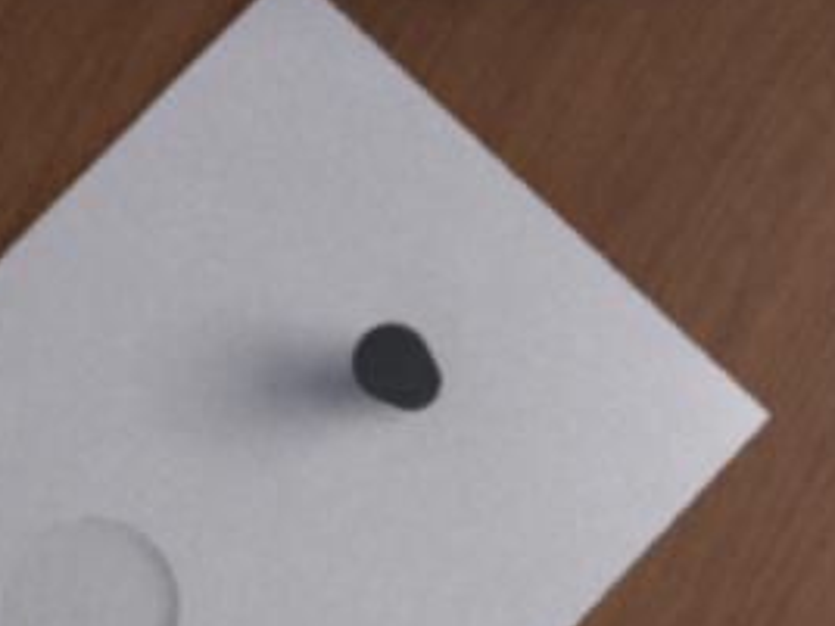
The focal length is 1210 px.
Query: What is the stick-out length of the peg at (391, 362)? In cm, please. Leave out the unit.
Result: 6
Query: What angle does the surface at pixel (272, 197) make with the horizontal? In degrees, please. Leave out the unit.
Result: 0
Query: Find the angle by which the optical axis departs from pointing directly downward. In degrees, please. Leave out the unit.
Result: 7
